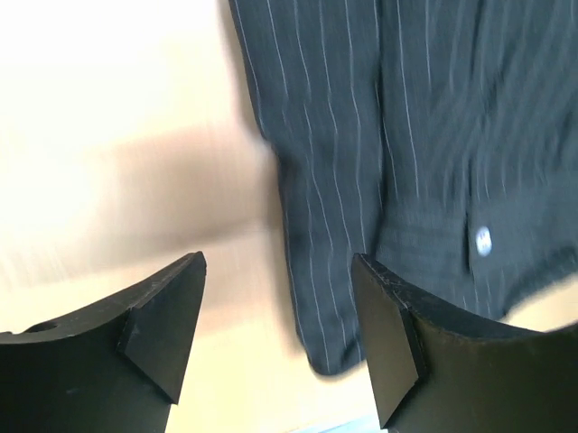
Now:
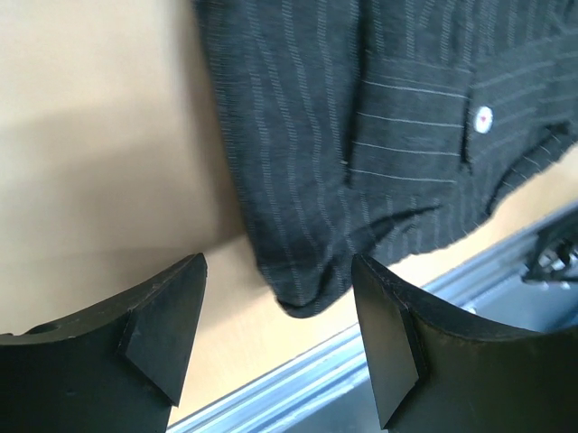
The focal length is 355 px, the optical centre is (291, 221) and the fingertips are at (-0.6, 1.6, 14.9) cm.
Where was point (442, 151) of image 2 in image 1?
[443, 266]
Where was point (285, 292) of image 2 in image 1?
[316, 356]
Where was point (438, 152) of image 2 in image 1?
[440, 268]
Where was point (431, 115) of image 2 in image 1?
[434, 240]
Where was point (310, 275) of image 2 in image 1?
[336, 342]
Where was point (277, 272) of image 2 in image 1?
[310, 339]
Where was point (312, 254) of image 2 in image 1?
[339, 326]
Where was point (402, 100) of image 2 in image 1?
[411, 230]
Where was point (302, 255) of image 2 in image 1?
[330, 325]
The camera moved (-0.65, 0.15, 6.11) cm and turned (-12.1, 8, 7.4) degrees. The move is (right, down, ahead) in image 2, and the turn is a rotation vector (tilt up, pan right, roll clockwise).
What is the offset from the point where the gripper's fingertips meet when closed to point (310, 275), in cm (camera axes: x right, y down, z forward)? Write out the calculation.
In image 1: (336, 342)
Lens distortion: small, but there's too little parallax to triangulate reliably
Depth ≈ 17.1 cm
Right of the camera = (x - centre x) × depth / focal length = (310 - 291) × 17.1 / 355 = 0.9 cm
Down from the camera = (y - centre y) × depth / focal length = (275 - 221) × 17.1 / 355 = 2.6 cm
Offset = (right, down, depth) - fingertips = (0.9, 2.6, 17.1) - (-0.6, 1.6, 14.9) = (1.5, 1.0, 2.2) cm
Between the fingers? no
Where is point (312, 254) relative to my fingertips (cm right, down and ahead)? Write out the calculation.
In image 1: (339, 326)
Lens distortion: small
Without the rotation = (339, 326) rotated by (12.1, -8, -7.4) degrees = (296, 244)
Parallax in x = 296 - 312 = -16 px
Pixels from centre = 296 - 291 = 5 px
Depth = (focal length × move right - pixels from centre × move ahead) / parallax = (355 × (-0.65) - 5 × 6.11) / (-16) = (-230.75 - 30.55) / (-16) = -261.3 / (-16) = 16.3 cm
Right of the camera = (x - centre x) × depth / focal length = (312 - 291) × 16.3 / 355 = 1.0 cm
Down from the camera = (y - centre y) × depth / focal length = (254 - 221) × 16.3 / 355 = 1.5 cm
Offset = (right, down, depth) - fingertips = (1.0, 1.5, 16.3) - (-0.6, 1.6, 14.9) = (1.6, -0.1, 1.4) cm
Between the fingers? maybe
